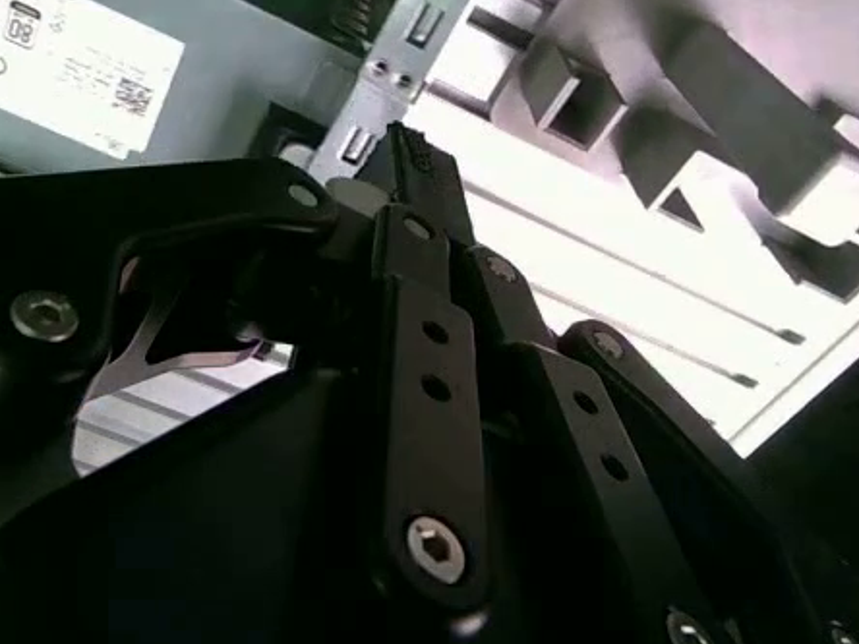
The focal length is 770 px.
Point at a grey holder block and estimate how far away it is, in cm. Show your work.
Pixel: (813, 180)
Opposite edges: (742, 171), (801, 102)
Apparent size = sqrt((801 - 742)^2 + (171 - 102)^2) = 91 px
Physical size: about 3.0 cm
Depth = focal length * physical size / apparent size = 770 * 3.0 / 91 = 25.4 cm
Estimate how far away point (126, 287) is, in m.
0.095
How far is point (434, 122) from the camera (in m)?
0.387
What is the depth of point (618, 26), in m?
0.353
